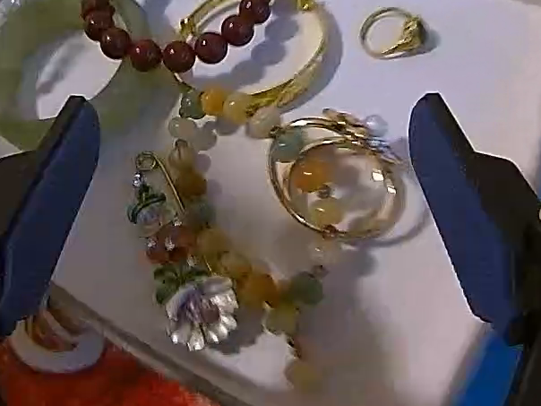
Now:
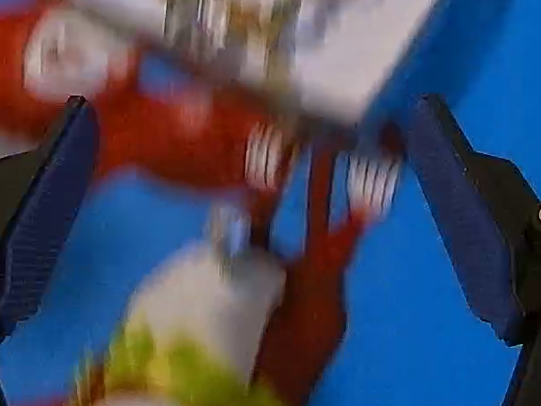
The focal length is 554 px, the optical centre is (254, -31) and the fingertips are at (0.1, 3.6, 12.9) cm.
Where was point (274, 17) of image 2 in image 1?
[294, 299]
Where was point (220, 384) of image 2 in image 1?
out of view
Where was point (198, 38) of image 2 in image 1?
[201, 312]
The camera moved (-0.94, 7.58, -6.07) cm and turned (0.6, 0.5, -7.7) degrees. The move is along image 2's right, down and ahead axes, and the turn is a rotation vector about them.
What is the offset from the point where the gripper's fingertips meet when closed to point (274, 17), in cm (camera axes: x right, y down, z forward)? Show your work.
In image 1: (294, 299)
Lens distortion: too large to triangulate
Estimated depth ≈ 19.5 cm
Right of the camera = (x − centre x) × depth ÷ focal length = (274 − 254) × 19.5 ÷ 554 = 0.7 cm
Down from the camera = (y − centre y) × depth ÷ focal length = (17 − (-31)) × 19.5 ÷ 554 = 1.7 cm
From the fingertips = (right, down, depth) − fingertips = (0.7, 1.7, 19.5) − (0.1, 3.6, 12.9) = (0.6, -1.9, 6.6) cm
Between the fingers? no
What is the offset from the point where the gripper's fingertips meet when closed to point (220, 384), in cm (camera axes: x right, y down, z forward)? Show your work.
In image 1: out of view, so can't triangulate
Estimated depth ≈ 11.6 cm
Right of the camera ≈ -0.9 cm
Down from the camera ≈ 11.0 cm
From the fingertips = (right, down, depth) − fingertips = (-0.9, 11.0, 11.6) − (0.1, 3.6, 12.9) = (-1.0, 7.4, -1.3) cm
Between the fingers? no
